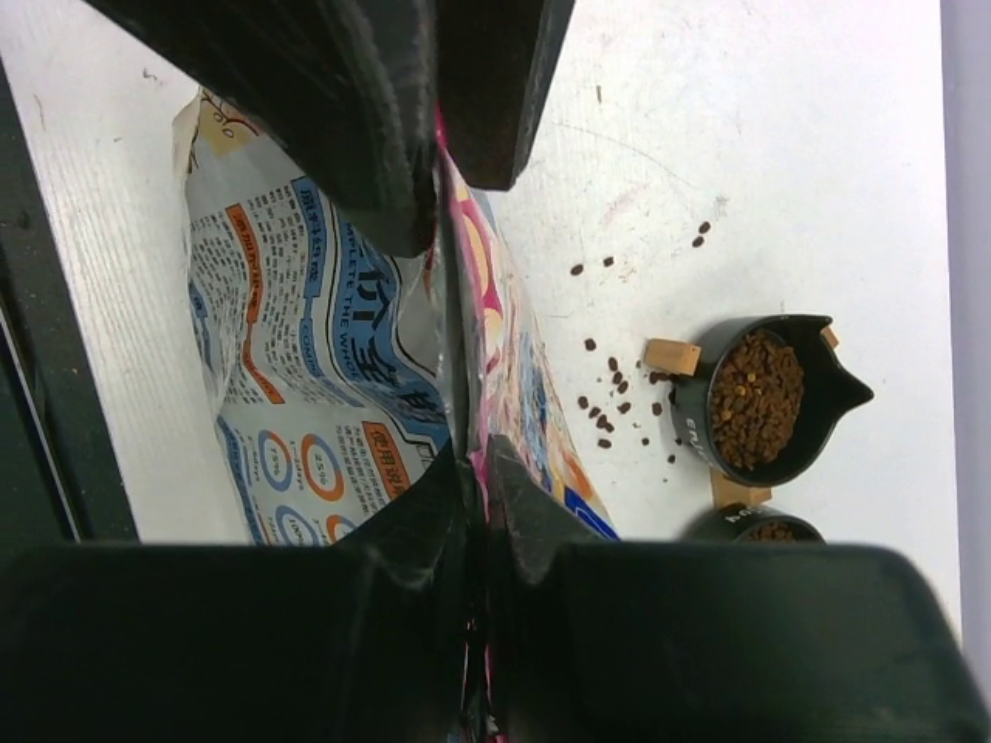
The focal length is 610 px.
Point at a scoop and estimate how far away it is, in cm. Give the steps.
Pixel: (833, 390)
Edges: (703, 457), (831, 320)
Size in pixels = √((831 - 703)² + (457 - 320)²) = 187 px
Actual size ≈ 13.1 cm
Depth = focal length · actual size / size in pixels = 610 · 13.1 / 187 = 42.7 cm
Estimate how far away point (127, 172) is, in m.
0.331
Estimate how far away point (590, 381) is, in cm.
44.4
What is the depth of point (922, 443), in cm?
57.7
